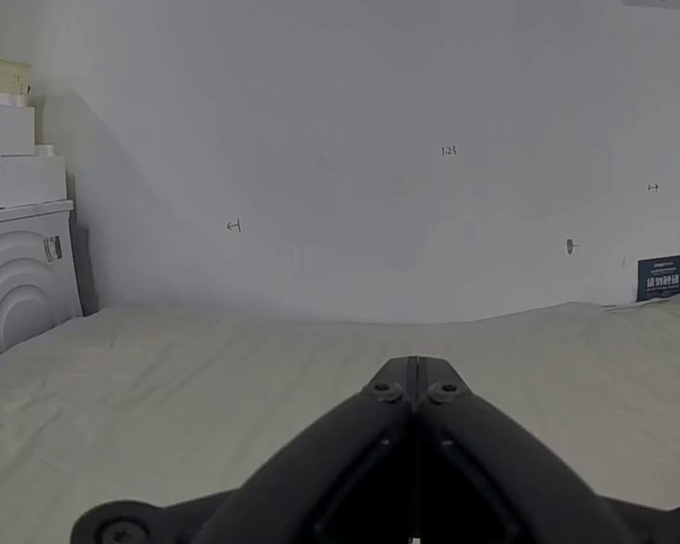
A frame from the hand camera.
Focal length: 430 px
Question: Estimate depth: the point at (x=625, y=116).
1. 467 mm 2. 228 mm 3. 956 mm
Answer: 3. 956 mm

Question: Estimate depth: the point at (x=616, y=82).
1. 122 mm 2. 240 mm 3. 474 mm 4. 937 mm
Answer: 4. 937 mm

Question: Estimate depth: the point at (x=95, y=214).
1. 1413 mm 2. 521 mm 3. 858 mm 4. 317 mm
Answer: 1. 1413 mm

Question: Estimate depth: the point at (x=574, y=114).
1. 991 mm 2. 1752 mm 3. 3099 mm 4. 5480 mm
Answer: 1. 991 mm

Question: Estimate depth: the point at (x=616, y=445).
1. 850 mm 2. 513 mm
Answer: 2. 513 mm

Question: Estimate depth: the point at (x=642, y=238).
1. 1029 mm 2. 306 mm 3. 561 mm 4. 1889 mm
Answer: 1. 1029 mm

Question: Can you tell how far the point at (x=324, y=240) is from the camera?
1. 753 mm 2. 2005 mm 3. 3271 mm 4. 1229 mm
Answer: 4. 1229 mm

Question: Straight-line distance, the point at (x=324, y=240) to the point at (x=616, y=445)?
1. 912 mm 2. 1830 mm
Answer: 1. 912 mm

